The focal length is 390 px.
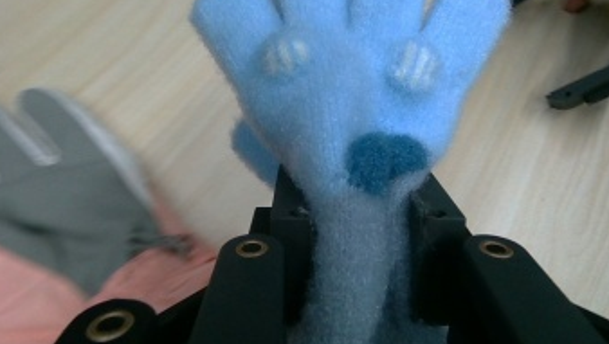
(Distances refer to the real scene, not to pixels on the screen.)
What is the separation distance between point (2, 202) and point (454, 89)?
0.206 m

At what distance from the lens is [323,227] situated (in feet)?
0.272

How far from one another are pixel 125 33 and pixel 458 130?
22.9cm

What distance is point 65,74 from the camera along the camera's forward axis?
24.8 cm

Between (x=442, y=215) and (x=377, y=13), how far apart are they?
51 mm

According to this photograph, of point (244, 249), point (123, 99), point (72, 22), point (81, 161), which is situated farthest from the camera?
point (72, 22)

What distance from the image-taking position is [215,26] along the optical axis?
9.2 centimetres

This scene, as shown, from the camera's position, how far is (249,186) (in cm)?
22.6

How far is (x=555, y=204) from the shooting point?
0.754 feet

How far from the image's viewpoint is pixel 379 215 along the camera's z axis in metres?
0.083

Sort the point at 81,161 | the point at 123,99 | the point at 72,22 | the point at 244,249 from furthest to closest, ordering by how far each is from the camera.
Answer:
the point at 72,22
the point at 123,99
the point at 81,161
the point at 244,249

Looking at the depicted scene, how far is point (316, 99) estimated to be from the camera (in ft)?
0.284

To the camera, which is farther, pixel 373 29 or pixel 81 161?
pixel 81 161

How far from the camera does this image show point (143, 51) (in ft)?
0.844

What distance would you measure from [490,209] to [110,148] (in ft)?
0.711

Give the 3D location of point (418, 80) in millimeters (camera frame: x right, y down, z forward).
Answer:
(26, -21, 87)

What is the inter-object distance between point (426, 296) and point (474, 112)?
0.203 metres

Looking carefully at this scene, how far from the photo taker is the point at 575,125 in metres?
0.251

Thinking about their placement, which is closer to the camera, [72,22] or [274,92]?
[274,92]

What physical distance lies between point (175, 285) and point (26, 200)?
0.277 feet

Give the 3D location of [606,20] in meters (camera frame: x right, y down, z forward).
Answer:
(0.230, -0.115, 0.286)

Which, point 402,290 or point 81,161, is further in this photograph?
point 81,161

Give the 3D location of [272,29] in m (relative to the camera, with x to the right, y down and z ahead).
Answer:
(-0.007, -0.033, 0.091)
